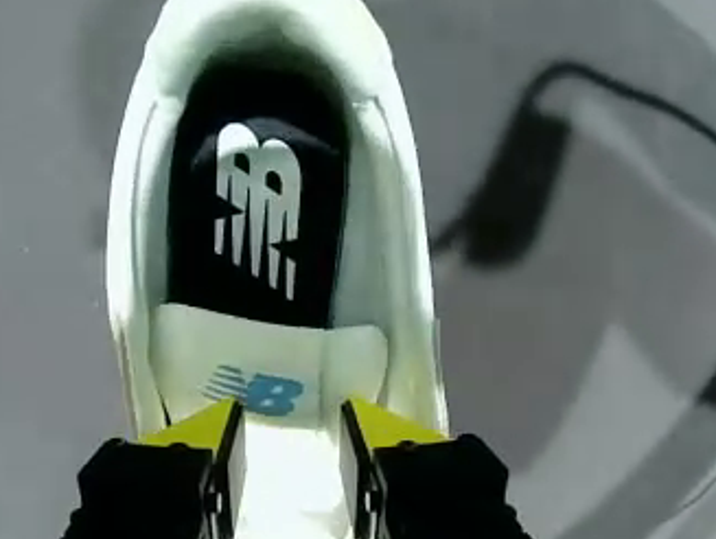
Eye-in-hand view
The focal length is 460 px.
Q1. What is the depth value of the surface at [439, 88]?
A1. Seen from the camera, the surface at [439, 88] lies at a depth of 196 mm.

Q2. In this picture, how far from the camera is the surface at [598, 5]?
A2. Along the camera's viewing axis, the surface at [598, 5] is 203 mm out.

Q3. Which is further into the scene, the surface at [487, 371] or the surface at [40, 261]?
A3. In terms of distance to the camera, between the surface at [487, 371] and the surface at [40, 261] the larger belongs to the surface at [487, 371].

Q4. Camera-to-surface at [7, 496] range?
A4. The photo places the surface at [7, 496] at a depth of 191 mm.

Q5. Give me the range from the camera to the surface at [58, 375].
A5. The distance between the lens and the surface at [58, 375] is 187 mm.

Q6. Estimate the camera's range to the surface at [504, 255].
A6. The surface at [504, 255] is at a depth of 214 mm.

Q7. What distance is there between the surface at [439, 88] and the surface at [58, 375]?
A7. The Euclidean distance from the surface at [439, 88] to the surface at [58, 375] measures 225 mm.

